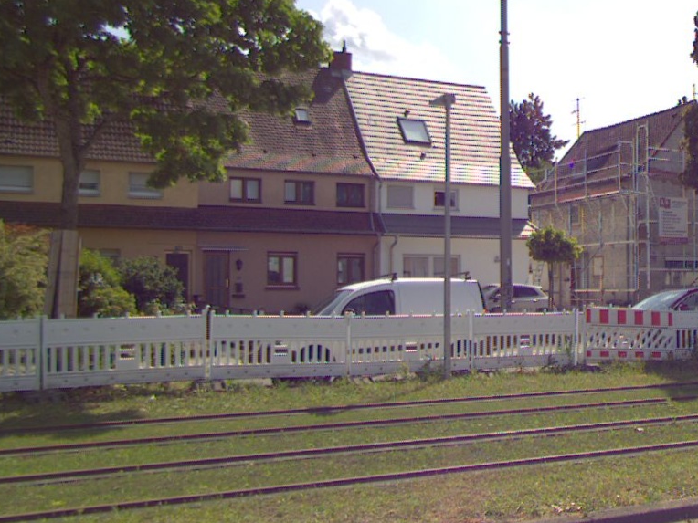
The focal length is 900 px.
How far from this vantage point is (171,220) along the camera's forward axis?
31664mm

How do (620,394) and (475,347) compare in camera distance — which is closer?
(620,394)

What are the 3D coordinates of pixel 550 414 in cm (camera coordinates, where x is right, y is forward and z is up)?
(238, 1044, -176)

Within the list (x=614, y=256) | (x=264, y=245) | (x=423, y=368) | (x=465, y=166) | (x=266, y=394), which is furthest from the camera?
(x=614, y=256)

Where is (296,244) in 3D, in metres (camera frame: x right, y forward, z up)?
(-1.77, 33.60, 0.61)

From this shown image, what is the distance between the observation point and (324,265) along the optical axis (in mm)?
33803

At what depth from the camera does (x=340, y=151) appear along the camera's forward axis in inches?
1384

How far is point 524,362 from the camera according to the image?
15.8 m

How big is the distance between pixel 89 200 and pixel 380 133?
1104 centimetres

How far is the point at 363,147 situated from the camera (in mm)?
35635

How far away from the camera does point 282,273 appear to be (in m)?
33.7

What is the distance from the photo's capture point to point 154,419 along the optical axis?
11.2 metres

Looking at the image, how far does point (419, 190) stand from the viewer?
115 ft

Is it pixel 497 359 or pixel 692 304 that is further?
pixel 692 304

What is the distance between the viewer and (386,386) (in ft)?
43.9

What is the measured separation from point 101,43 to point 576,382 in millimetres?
8513

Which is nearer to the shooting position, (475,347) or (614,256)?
(475,347)

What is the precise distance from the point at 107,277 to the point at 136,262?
4.07 feet

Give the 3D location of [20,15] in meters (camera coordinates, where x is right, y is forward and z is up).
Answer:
(-4.25, 13.23, 3.17)

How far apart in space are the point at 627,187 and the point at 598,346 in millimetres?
23633

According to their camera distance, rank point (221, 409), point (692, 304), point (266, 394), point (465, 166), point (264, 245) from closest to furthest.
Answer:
point (221, 409)
point (266, 394)
point (692, 304)
point (264, 245)
point (465, 166)

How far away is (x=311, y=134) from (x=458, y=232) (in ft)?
21.8

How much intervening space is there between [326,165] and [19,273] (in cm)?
1393
